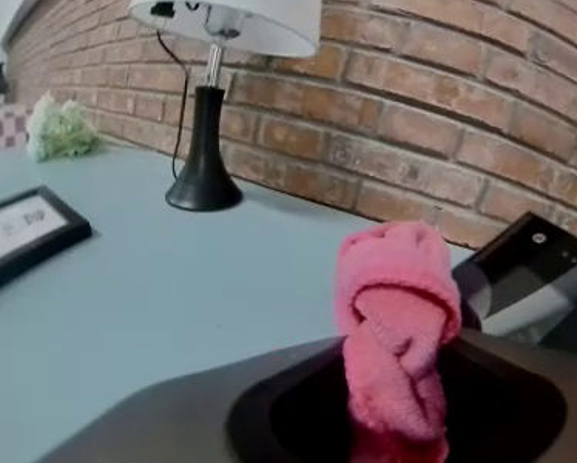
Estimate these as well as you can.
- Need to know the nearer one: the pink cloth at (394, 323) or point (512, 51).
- The pink cloth at (394, 323)
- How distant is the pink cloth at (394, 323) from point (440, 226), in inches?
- 10.7in
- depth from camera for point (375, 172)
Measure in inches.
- 11.7in
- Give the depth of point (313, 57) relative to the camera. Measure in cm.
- 28.2cm
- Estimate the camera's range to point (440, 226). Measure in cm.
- 27.7cm
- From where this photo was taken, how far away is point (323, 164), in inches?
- 13.0in
